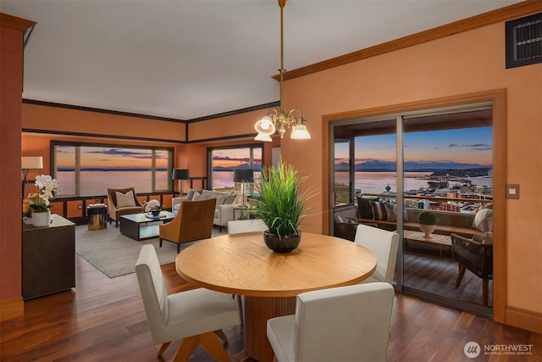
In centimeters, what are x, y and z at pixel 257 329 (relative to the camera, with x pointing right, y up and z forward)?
(-9, -102, 205)

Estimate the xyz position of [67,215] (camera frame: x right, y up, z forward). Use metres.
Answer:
(-4.77, -0.81, 6.96)

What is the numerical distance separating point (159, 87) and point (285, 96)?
86.9 inches

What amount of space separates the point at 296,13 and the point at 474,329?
3.05m

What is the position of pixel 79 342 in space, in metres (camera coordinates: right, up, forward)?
(-1.47, -1.24, 2.29)

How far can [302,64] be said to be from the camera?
12.4ft

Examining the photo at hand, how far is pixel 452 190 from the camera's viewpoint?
9.89 ft

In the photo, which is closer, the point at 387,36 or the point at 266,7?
the point at 266,7

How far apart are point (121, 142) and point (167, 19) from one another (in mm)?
5885

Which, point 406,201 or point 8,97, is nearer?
point 8,97

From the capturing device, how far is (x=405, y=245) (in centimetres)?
327

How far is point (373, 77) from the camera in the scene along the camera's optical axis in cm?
330

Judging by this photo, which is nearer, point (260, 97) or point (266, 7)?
point (266, 7)

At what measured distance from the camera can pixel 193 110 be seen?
6.83 meters

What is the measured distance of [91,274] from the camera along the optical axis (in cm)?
379

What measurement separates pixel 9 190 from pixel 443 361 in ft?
12.2

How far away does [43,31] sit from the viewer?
294 centimetres

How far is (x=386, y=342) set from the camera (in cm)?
130

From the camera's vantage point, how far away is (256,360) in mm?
2066

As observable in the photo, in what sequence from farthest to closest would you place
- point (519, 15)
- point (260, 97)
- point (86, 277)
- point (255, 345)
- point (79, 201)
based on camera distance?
point (79, 201) → point (260, 97) → point (86, 277) → point (519, 15) → point (255, 345)

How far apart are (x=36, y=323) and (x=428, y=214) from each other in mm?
3848

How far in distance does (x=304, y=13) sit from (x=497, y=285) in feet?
9.47

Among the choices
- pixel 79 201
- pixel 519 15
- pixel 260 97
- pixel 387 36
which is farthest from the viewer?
pixel 79 201
